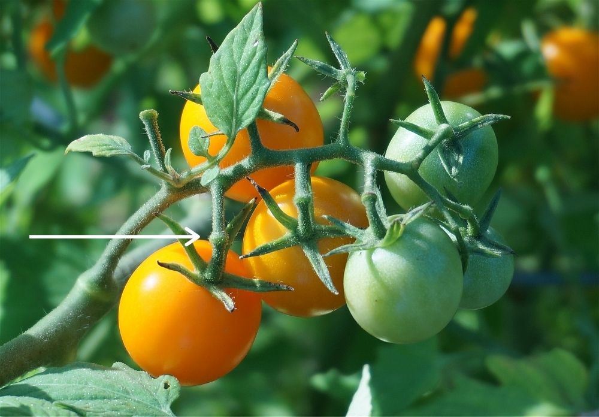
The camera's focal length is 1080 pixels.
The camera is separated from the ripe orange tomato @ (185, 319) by 9 inches.
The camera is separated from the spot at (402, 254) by 8 inches.
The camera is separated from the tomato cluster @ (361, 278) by 8 inches.
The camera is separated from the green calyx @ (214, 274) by 9 inches.
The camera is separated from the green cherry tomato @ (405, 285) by 8 inches.
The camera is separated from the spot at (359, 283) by 8 inches.
